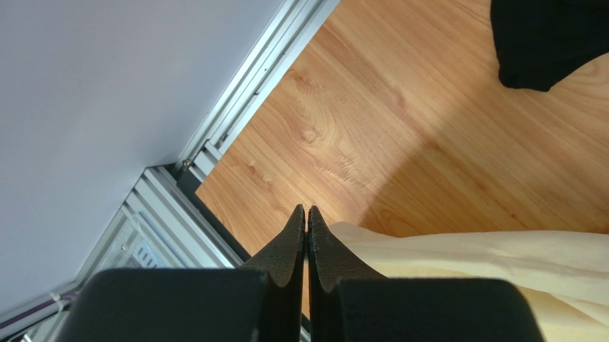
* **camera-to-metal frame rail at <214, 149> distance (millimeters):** 411
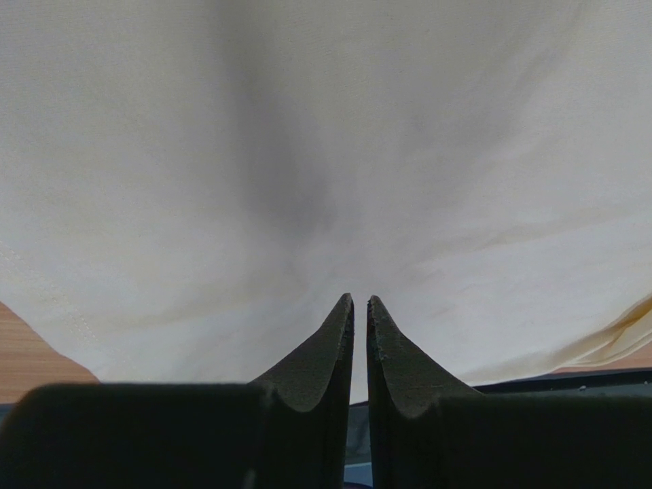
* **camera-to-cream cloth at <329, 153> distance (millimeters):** 145
